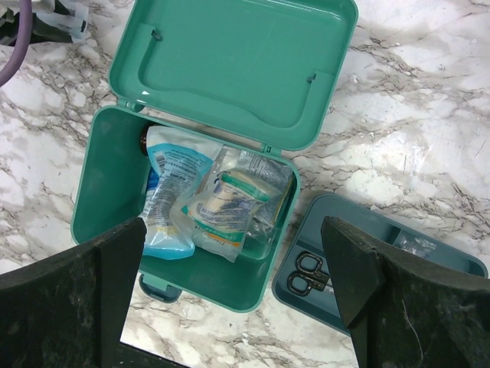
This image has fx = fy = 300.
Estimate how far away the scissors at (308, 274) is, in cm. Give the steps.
Real size: about 5.5 cm
Endpoints: (306, 251), (310, 291)
Size in the image = sqrt((310 - 306)^2 + (291 - 251)^2) = 40 px
Distance from the camera = focal length * real size / size in the image = 300 * 5.5 / 40 = 41.2 cm
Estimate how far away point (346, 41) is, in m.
0.278
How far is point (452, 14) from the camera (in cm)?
33.6
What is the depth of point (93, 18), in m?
0.416
